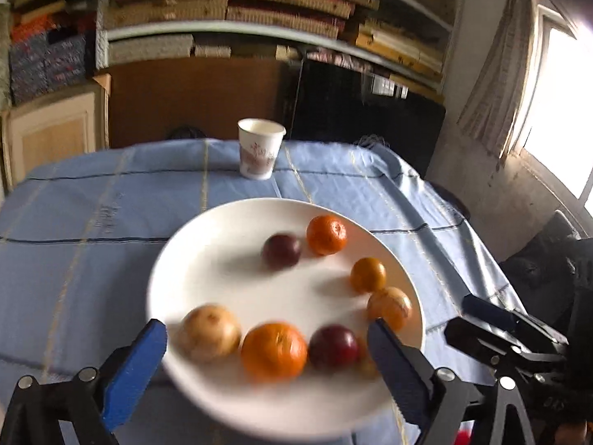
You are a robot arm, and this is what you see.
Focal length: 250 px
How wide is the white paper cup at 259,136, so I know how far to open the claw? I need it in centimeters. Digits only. 6
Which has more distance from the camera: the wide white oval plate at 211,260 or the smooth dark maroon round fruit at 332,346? wide white oval plate
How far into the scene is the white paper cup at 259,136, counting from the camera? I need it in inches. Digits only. 13
